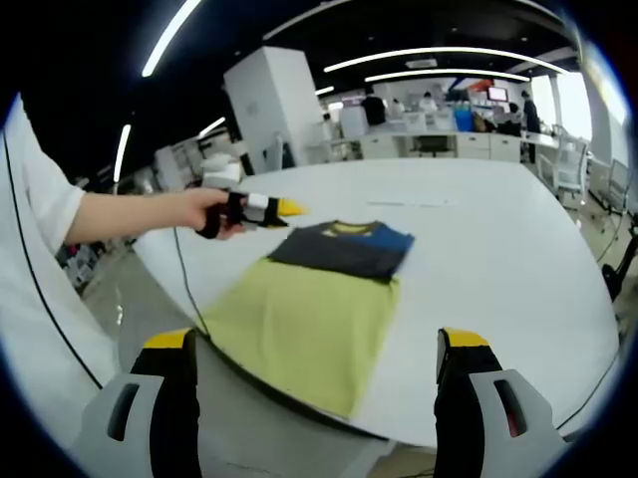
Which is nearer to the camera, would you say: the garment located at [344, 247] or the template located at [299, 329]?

The template

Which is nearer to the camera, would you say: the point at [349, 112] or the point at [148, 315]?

The point at [148, 315]

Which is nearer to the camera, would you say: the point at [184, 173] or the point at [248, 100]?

The point at [248, 100]

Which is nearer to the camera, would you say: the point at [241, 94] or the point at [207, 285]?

The point at [207, 285]

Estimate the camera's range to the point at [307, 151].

Around 3.09m

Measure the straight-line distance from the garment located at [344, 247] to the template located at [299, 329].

Around 0.22m

